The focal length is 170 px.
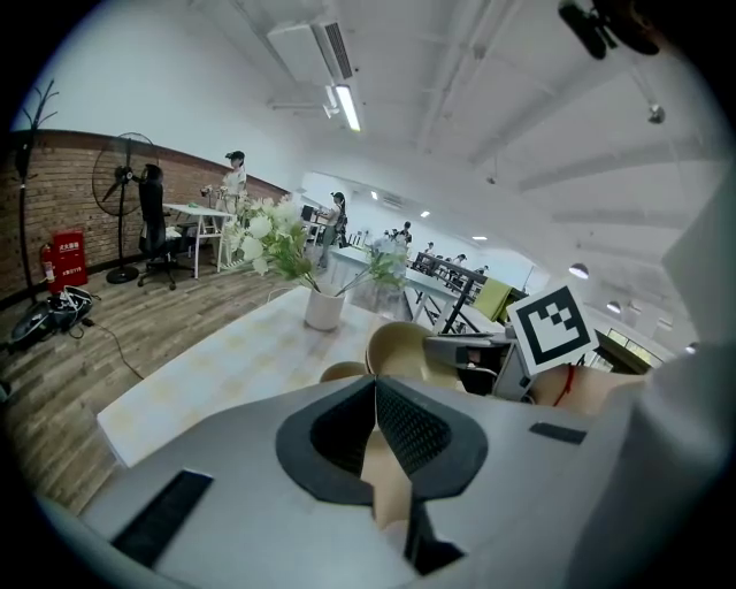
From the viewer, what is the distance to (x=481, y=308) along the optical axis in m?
1.140

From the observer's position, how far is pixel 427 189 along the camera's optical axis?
3403mm

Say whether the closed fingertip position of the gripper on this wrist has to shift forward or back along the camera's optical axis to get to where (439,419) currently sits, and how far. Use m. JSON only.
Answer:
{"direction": "back", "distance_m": 0.056}

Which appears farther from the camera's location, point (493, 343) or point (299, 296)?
point (299, 296)

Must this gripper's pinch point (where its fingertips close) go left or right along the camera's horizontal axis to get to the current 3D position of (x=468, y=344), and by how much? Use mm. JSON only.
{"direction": "right", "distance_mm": 96}

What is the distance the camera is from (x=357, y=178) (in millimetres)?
3491

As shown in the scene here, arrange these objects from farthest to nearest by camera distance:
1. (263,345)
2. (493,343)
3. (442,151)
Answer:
(442,151) → (263,345) → (493,343)

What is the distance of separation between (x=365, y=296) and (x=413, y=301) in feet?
2.867

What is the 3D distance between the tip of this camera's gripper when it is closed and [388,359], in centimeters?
12.1

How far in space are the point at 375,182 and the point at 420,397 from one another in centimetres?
423.1

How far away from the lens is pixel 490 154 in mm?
2344

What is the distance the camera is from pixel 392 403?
3.18 inches

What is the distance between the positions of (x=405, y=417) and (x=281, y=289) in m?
2.243

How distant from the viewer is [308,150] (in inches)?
126.12

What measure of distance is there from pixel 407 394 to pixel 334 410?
35 millimetres

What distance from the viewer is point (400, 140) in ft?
9.947

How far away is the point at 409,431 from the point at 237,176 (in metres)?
2.775

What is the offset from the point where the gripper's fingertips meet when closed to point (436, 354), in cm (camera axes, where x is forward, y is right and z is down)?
(10.2, 7.6, 2.9)

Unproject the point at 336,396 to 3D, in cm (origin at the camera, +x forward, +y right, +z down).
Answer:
(7.3, -1.7, 4.9)

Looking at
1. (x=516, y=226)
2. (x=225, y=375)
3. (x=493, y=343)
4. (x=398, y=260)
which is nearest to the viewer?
(x=493, y=343)

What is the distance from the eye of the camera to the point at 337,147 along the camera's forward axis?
3248mm

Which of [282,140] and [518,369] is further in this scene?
[282,140]

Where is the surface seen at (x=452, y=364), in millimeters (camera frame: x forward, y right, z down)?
(184, 94, 84)

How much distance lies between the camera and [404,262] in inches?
15.46

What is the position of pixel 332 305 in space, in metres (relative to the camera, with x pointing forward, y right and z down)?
(0.375, -0.087, 0.029)

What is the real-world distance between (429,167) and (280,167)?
3.135m
